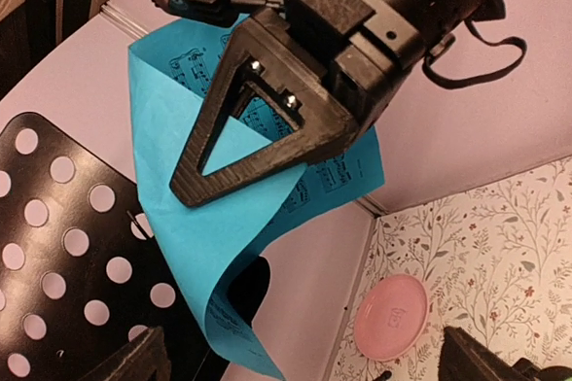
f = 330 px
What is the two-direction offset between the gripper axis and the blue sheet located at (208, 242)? 3.9 centimetres to the left and 0.8 centimetres up
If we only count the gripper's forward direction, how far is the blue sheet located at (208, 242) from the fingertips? 4.6 centimetres
